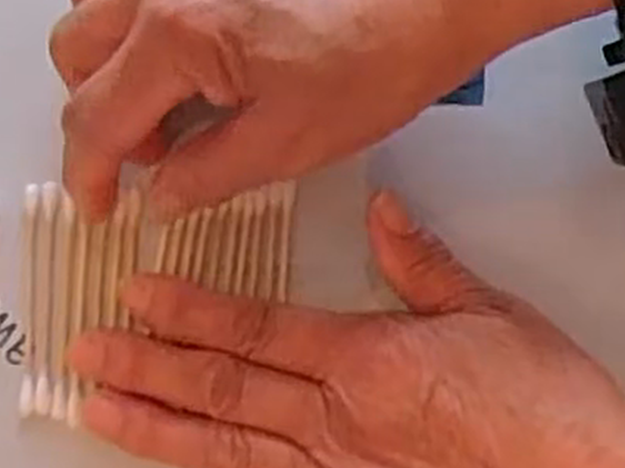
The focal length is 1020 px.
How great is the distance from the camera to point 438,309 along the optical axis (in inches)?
12.04

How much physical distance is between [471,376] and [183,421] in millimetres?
87

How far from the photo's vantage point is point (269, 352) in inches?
12.20

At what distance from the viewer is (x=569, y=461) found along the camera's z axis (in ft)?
0.89

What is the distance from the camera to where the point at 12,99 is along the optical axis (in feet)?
1.13

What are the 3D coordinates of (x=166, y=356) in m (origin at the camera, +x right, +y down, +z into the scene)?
(-0.043, 0.037, 0.317)

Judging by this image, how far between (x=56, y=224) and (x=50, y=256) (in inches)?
0.41

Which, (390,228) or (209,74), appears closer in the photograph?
(209,74)

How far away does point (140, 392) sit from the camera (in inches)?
12.46

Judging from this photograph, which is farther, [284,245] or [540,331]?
[284,245]

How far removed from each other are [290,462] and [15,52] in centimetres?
16.2

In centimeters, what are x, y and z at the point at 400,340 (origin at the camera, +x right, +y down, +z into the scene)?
(2.5, 3.0, 29.5)

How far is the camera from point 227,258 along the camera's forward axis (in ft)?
1.09

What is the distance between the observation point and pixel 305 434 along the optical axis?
0.998ft

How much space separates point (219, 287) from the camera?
0.33 meters

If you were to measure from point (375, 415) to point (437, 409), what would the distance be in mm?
18

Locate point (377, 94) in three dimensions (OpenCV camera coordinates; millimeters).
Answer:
(18, -38, 277)

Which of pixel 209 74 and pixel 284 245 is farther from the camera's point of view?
pixel 284 245

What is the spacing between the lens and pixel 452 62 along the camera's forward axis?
0.904 ft

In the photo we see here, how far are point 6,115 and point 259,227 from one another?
92 mm

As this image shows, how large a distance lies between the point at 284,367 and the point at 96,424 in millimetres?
60
